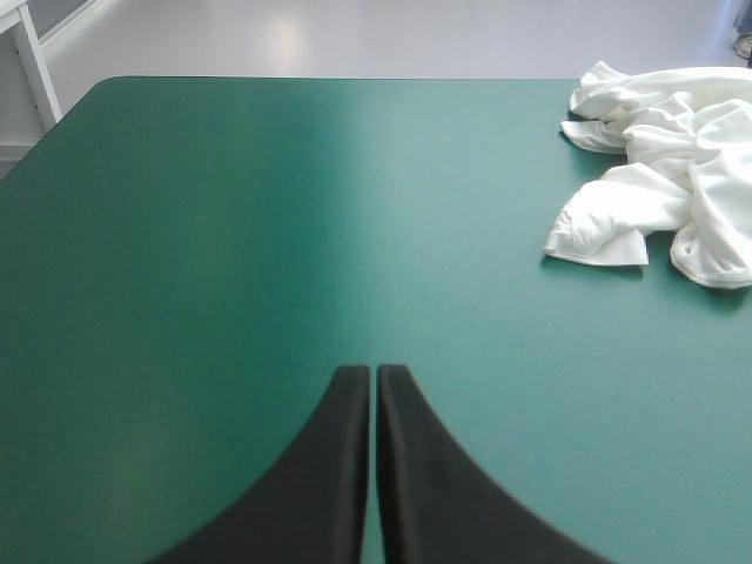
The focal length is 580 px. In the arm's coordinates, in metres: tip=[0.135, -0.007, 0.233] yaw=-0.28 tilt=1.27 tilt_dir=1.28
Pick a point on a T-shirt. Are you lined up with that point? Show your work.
T-shirt: at (670, 189)
Going straight down, the gripper lands: below the picture
Gap right in the picture: about 0.242 m
Gap up in the picture: about 0.323 m
Picture right, in the arm's axes = (cos(yaw), sin(yaw)) = (cos(-0.28), sin(-0.28)) = (0.961, -0.276)
Picture up, in the arm's axes = (-sin(yaw), cos(yaw)) = (0.276, 0.961)
Move = gap right * picture right + gap up * picture up = 0.242 * (0.961, -0.276) + 0.323 * (0.276, 0.961) = (0.322, 0.244) m
Goal = tip + move = (0.135, -0.007) + (0.322, 0.244) = (0.457, 0.237) m
Length of the move = sqrt(0.322^2 + 0.244^2) = 0.404 m
Lined up (within 0.02 m)? 0.404 >= 0.02, so no
